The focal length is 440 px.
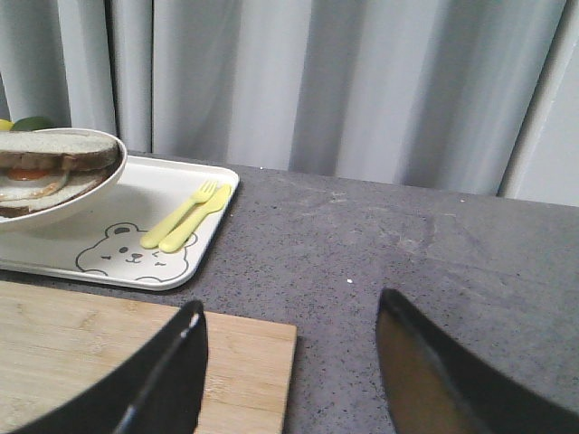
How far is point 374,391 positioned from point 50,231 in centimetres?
38.7

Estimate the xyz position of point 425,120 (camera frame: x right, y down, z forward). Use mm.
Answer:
(199, -129, 666)

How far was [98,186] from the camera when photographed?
443 millimetres

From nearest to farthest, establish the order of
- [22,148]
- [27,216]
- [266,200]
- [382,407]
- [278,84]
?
[382,407] < [27,216] < [22,148] < [266,200] < [278,84]

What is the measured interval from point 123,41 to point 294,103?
26.7 cm

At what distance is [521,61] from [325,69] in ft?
0.865

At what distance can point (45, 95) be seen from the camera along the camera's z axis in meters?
0.733

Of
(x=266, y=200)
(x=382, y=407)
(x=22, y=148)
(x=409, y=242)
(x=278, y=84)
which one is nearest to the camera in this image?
(x=382, y=407)

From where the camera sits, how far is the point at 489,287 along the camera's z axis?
18.97 inches

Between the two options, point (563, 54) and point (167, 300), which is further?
point (563, 54)

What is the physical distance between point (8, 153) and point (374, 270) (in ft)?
1.314

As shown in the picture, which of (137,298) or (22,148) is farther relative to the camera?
(22,148)

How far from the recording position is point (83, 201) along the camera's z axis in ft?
1.398

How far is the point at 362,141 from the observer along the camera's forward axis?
0.699 meters

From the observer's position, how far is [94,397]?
70 mm

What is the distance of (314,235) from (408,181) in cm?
24.3

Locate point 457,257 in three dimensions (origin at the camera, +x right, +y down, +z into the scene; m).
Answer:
(0.194, 0.059, 0.525)

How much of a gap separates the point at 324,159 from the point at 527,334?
1.317 feet

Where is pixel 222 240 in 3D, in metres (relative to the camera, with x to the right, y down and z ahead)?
(-0.083, 0.039, 0.522)

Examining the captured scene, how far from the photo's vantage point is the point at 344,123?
2.274ft

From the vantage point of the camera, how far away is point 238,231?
0.538 m

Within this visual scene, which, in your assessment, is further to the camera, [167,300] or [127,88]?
[127,88]

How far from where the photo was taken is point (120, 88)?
69.5 cm
